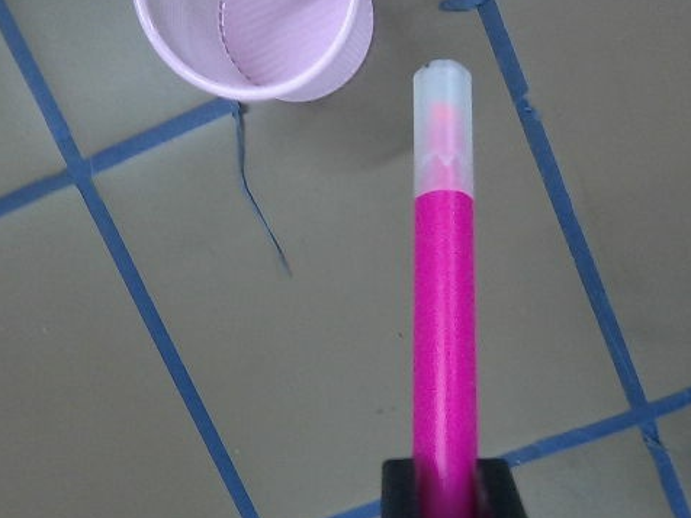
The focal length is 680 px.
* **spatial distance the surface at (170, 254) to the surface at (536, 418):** 22.9 centimeters
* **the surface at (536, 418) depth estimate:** 38.2 centimeters
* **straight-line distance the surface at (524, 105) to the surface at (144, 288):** 23.5 centimeters
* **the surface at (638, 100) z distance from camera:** 34.3 centimeters
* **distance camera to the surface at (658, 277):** 35.8 centimeters
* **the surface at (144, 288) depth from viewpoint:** 39.6 centimeters
